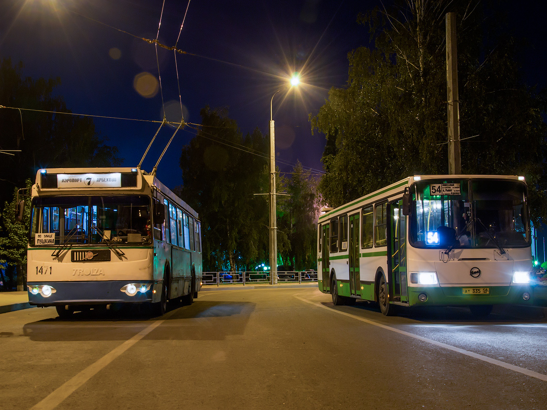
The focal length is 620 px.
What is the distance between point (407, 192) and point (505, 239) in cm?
230

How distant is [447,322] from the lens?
42.9ft

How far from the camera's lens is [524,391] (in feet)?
19.2

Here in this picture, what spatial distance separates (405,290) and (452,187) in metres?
2.43

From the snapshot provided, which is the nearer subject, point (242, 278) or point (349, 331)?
point (349, 331)

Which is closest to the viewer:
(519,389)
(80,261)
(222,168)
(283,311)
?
(519,389)

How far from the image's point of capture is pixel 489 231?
1302cm

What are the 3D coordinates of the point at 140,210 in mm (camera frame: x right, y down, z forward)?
(-2919, 118, 13491)

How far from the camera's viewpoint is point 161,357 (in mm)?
8229

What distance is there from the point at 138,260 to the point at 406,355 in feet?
22.4

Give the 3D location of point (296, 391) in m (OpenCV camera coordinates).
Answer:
(0.23, 1.83, 6.03)

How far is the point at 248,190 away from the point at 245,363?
41.2 metres

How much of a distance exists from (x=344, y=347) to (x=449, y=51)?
40.1 ft

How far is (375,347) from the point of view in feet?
29.9

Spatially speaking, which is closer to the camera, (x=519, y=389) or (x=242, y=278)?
(x=519, y=389)

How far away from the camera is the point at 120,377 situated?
6755mm

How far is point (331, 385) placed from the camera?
6310 millimetres

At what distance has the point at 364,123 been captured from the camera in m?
26.7

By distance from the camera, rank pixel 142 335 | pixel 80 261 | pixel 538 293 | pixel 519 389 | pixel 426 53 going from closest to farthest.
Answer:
pixel 519 389 → pixel 142 335 → pixel 80 261 → pixel 538 293 → pixel 426 53

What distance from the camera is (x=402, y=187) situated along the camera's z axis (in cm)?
1363

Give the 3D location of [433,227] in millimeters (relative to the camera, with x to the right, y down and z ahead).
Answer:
(3384, 471, 13046)

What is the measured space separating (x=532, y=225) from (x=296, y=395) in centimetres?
2156

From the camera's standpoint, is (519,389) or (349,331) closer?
(519,389)
